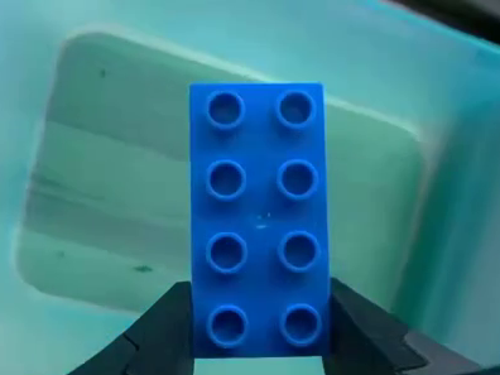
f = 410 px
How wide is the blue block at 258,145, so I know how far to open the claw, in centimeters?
3.1 centimeters

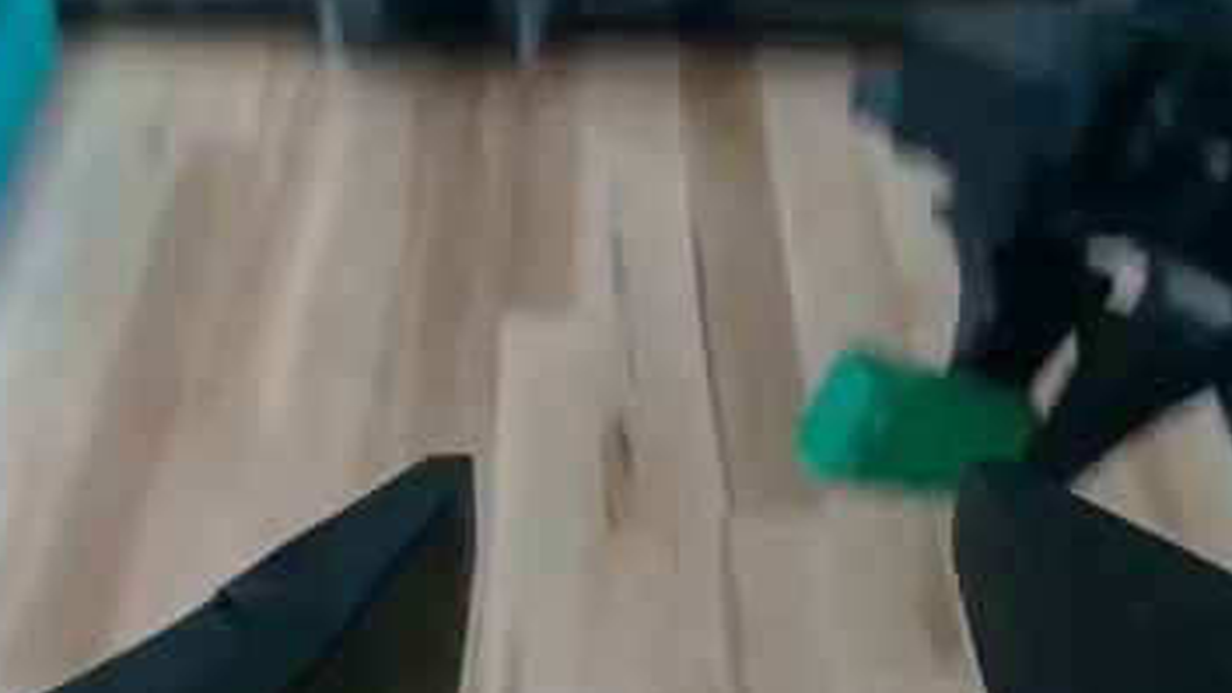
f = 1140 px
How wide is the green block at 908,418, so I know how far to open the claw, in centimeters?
3.3 centimeters

